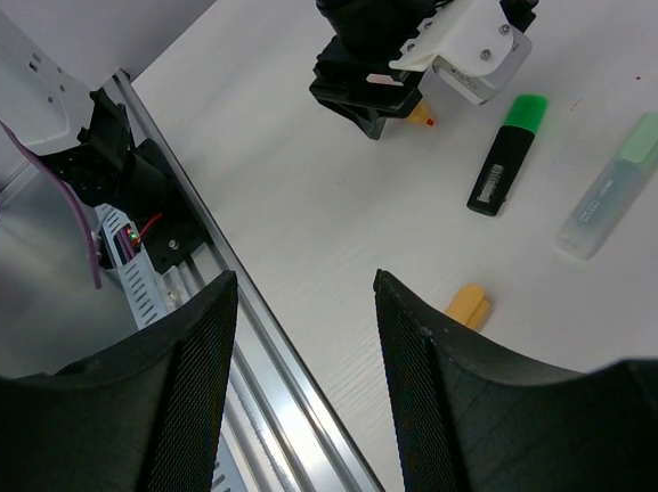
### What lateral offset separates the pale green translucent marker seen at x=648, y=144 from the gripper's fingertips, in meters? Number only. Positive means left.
-0.233

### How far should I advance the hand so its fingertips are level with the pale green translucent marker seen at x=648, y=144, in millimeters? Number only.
151

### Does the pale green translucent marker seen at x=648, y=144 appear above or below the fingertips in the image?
above

